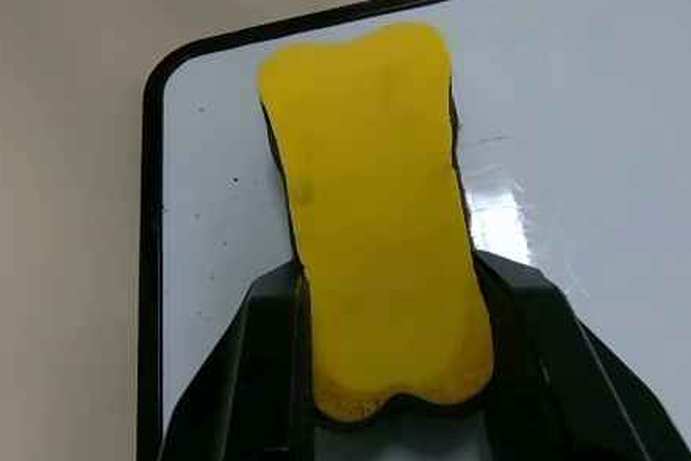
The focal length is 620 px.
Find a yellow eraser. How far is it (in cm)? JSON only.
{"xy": [358, 110], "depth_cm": 10.3}
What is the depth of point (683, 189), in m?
0.105
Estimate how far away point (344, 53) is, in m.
0.106
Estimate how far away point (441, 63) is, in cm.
10.2
